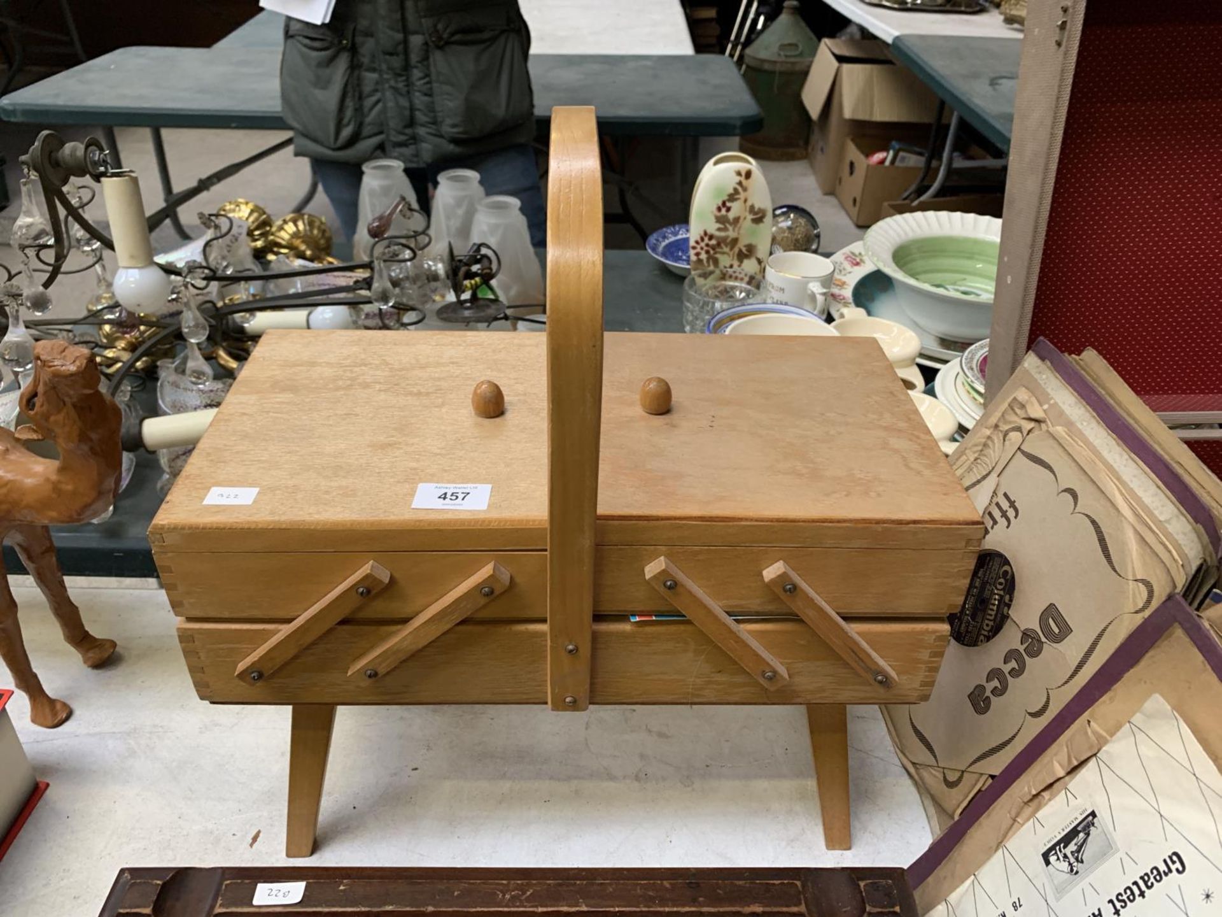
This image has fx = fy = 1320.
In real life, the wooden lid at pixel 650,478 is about 0.43 m long.
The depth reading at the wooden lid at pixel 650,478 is 0.75 m.
